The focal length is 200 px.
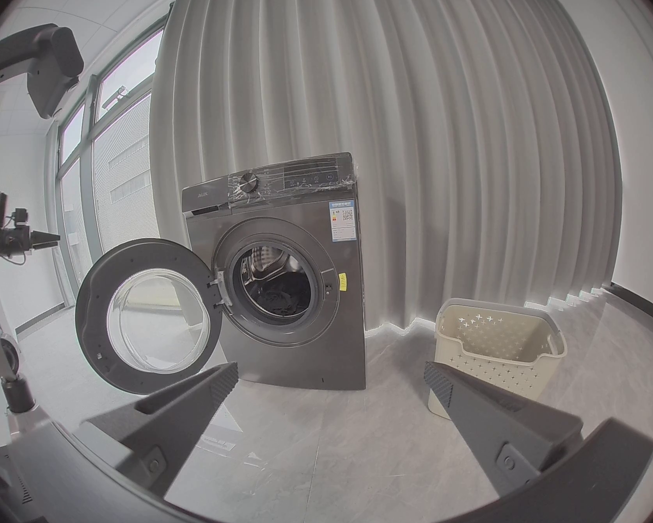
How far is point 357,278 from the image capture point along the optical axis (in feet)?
1.91

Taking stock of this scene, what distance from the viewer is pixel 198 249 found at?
0.65 meters

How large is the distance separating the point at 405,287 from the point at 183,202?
1.04 meters

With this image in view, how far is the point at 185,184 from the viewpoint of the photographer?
39.24 inches

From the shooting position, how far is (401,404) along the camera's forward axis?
0.62m

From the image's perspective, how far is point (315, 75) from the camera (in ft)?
2.59

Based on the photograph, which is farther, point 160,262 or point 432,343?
point 432,343

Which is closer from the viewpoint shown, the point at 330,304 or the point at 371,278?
the point at 330,304

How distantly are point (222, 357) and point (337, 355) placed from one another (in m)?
0.72

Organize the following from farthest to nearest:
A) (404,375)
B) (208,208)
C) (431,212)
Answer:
(431,212)
(404,375)
(208,208)

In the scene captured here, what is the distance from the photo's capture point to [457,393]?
6.8 centimetres

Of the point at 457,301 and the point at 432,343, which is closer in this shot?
the point at 457,301

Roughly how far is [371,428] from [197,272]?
2.511 ft

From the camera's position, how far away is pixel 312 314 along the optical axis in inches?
25.36

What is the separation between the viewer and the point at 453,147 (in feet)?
2.55

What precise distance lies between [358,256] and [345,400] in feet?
1.83

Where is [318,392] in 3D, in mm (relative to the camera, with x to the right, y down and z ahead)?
(-34, 530, 734)

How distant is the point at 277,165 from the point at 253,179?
0.08 m

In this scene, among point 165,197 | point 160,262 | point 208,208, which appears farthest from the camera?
point 165,197

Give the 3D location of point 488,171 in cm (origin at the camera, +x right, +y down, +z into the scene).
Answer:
(80.0, -44.6, 77.9)

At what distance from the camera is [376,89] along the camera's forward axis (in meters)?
0.78

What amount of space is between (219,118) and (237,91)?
177 millimetres

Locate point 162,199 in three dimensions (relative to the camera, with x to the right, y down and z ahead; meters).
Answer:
(-1.048, -0.395, 1.047)
